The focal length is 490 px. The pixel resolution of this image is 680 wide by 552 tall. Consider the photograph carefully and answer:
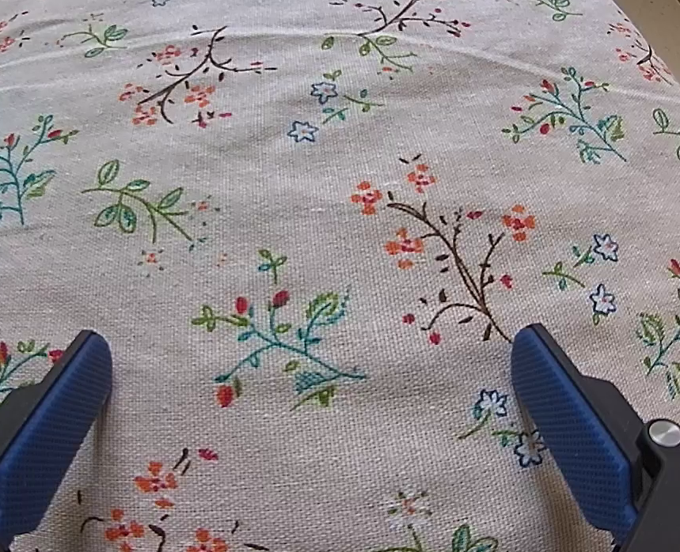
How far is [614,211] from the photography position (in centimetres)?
13.8

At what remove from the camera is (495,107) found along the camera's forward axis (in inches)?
6.14

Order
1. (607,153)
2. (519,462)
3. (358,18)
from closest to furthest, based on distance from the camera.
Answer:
(519,462)
(607,153)
(358,18)

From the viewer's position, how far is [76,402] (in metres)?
0.091

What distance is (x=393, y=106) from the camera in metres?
0.154

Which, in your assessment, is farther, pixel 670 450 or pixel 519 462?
pixel 519 462

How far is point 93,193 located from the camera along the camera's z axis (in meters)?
0.135

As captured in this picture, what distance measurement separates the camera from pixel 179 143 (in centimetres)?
14.5

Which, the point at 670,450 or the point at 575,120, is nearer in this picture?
the point at 670,450

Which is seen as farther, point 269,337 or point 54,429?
point 269,337

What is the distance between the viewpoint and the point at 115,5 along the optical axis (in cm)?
17.7

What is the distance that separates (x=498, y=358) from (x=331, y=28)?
0.444ft

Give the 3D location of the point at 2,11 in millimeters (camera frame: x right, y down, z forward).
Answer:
(-173, -129, 176)

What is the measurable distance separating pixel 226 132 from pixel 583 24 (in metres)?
0.165

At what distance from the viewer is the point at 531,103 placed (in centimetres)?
15.7

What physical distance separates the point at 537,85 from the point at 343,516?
156mm

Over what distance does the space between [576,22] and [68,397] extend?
0.233 metres

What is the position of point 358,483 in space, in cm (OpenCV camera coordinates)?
(0.5, 4.8, 10.5)

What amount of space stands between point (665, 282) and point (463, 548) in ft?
0.319

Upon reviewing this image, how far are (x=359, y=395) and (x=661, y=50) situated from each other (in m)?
0.587

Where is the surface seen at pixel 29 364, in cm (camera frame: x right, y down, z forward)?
(-8.3, 2.7, 11.1)

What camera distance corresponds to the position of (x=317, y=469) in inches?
4.18

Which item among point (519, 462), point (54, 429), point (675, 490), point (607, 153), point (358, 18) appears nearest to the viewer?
point (675, 490)
